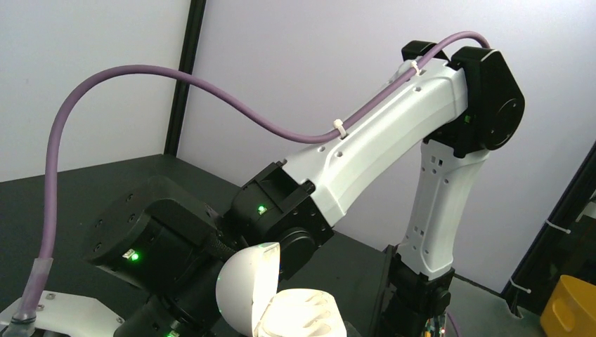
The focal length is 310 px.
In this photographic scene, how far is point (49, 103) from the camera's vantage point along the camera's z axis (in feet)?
2.01

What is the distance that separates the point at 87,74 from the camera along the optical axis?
658 millimetres

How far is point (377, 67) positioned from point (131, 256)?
2.265ft

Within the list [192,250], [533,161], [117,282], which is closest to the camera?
[192,250]

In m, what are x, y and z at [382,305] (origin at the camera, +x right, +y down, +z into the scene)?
(0.147, 0.242, 0.544)

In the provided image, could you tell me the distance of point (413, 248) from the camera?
1.407 ft

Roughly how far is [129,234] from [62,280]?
336 mm

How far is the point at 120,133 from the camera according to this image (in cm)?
79.5

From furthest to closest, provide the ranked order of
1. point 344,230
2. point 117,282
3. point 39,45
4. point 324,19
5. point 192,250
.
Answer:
point 344,230 > point 324,19 > point 39,45 > point 117,282 > point 192,250

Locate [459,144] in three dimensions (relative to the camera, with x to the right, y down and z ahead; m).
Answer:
(0.169, -0.028, 0.325)

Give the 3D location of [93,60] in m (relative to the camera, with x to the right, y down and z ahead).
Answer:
(-0.450, -0.240, 0.659)

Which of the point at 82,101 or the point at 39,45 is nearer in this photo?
the point at 39,45

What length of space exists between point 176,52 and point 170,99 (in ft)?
0.45

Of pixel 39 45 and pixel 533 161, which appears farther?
pixel 533 161

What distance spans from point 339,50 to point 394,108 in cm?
55.2

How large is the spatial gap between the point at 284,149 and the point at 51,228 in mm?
664

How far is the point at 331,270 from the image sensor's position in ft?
2.04

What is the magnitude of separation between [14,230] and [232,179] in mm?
526

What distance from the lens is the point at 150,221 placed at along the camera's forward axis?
188 millimetres

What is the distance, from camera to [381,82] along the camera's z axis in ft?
2.42

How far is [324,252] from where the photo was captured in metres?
0.68

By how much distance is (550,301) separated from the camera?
2.052 feet
